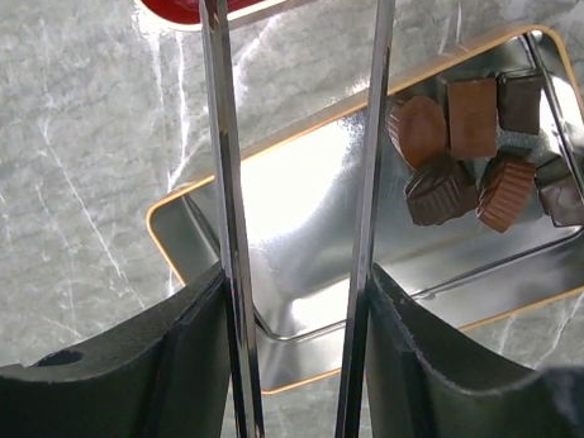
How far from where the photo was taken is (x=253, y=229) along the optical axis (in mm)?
277

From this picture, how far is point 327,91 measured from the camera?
24.5 cm

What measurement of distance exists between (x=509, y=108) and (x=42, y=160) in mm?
248

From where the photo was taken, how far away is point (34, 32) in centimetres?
25.9

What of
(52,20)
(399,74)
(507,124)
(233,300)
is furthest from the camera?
(52,20)

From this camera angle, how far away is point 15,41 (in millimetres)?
262

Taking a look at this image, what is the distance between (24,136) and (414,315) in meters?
0.261

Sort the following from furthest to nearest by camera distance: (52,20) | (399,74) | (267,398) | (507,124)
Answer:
(267,398) > (52,20) > (399,74) > (507,124)

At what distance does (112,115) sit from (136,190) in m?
0.043

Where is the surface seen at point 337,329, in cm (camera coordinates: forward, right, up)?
(28.9, 2.7, -6.5)

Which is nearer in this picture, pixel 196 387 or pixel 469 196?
pixel 196 387

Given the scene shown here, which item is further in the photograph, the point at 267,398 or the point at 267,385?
the point at 267,398

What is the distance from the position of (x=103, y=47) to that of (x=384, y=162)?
15.5 centimetres

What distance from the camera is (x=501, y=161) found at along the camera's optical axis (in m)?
0.229

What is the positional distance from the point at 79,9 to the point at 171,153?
0.274ft

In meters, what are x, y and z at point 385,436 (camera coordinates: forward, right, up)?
(0.091, 0.017, -0.040)

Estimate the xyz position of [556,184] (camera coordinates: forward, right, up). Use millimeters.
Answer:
(217, 120, 16)

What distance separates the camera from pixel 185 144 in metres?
0.268

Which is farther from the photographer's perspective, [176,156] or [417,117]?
[176,156]

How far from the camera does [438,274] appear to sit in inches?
10.56

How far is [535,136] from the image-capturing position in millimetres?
230

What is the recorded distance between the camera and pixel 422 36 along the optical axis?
0.227 meters

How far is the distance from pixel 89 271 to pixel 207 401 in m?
0.226
